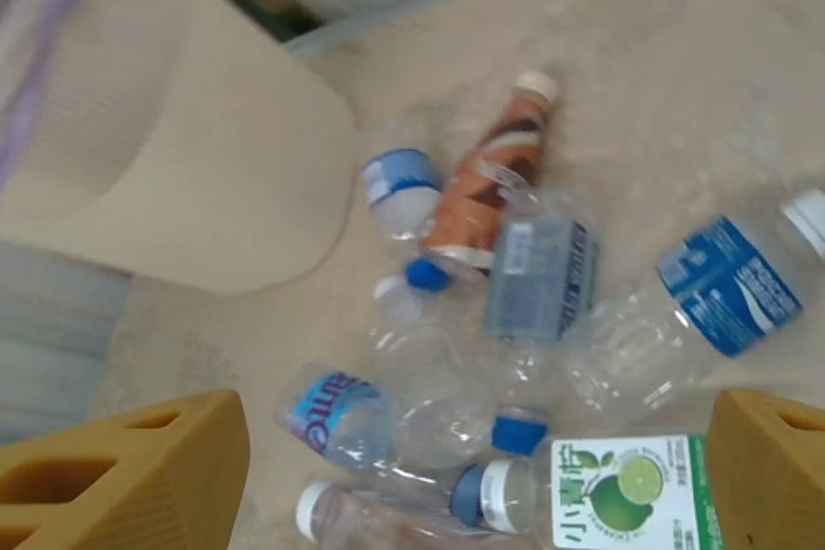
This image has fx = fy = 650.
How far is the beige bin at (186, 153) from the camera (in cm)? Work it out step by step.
Physical size: about 24.1 cm
Edge pixels: (28, 244), (231, 7)
Apparent size = sqrt((231 - 28)^2 + (244 - 7)^2) = 312 px
Distance from the camera = focal length * physical size / apparent size = 650 * 24.1 / 312 = 50.2 cm
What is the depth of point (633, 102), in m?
0.468
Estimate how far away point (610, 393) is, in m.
0.333
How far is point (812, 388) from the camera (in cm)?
32.9
